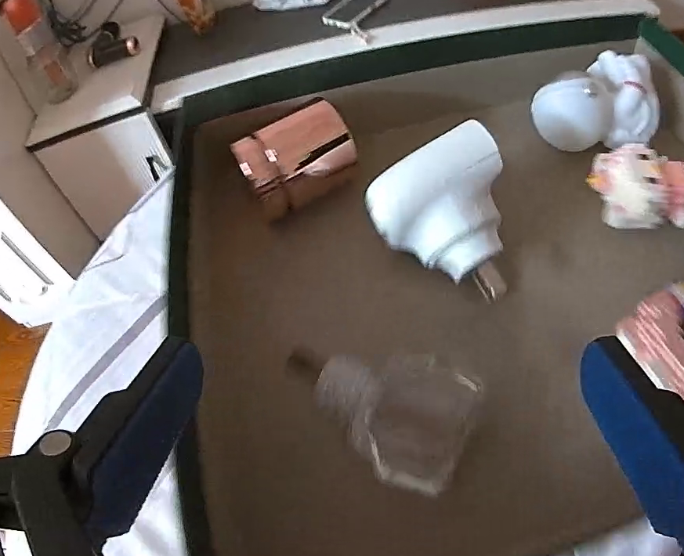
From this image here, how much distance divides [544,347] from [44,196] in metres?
1.04

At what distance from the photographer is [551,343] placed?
18.6cm

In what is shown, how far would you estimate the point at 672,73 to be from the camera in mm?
213

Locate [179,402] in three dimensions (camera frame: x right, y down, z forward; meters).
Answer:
(-0.036, 0.028, 0.102)

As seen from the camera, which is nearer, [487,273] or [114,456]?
[114,456]

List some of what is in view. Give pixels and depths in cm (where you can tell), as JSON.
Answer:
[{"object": "white figurine", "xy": [595, 102], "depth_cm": 20.2}, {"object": "clear glass bottle", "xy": [399, 415]}, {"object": "white plastic housing", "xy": [439, 200], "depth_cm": 18.1}, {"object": "phone", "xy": [356, 8], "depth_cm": 92.8}, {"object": "copper can", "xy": [294, 160], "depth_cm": 21.0}, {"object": "pink-and-white brick cat", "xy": [646, 192], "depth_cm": 18.8}]

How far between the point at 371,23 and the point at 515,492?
0.95 metres

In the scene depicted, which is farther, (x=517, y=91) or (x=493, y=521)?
(x=517, y=91)

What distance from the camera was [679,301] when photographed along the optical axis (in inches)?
6.23

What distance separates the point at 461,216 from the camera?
0.18 meters

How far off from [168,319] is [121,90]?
0.87m

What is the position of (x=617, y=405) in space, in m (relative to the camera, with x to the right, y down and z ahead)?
(0.055, 0.028, 0.086)

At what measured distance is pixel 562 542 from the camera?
0.14 m

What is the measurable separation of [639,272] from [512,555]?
13.7cm

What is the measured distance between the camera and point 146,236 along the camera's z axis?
25.7cm

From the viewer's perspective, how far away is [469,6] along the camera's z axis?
2.927 ft

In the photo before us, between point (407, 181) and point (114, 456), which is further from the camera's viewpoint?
point (407, 181)

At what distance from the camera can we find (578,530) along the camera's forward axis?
0.14 meters
